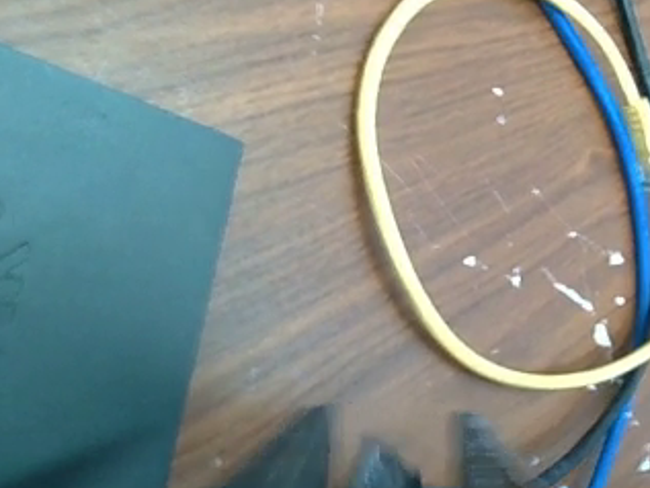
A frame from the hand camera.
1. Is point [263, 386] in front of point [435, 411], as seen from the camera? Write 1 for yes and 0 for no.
1
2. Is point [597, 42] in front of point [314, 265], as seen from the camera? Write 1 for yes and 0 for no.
0
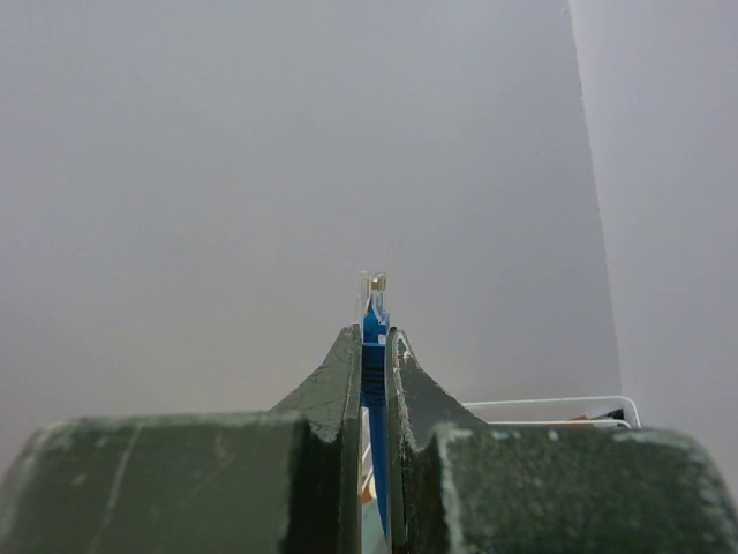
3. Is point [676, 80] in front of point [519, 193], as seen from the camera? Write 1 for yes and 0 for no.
1
